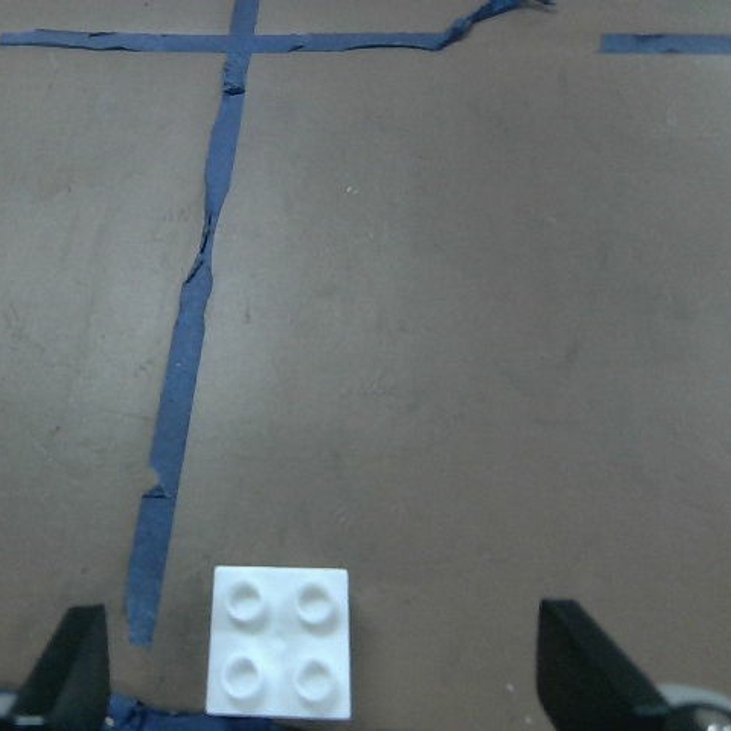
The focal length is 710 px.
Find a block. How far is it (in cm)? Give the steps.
Pixel: (279, 631)
Edge pixels: (210, 641), (347, 644)
Apparent size = sqrt((347 - 210)^2 + (644 - 641)^2) = 137 px
True size ≈ 3.1 cm
Depth = focal length * true size / apparent size = 710 * 3.1 / 137 = 16.1 cm
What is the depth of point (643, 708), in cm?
10.9
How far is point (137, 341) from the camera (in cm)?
22.3
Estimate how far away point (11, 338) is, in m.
0.228
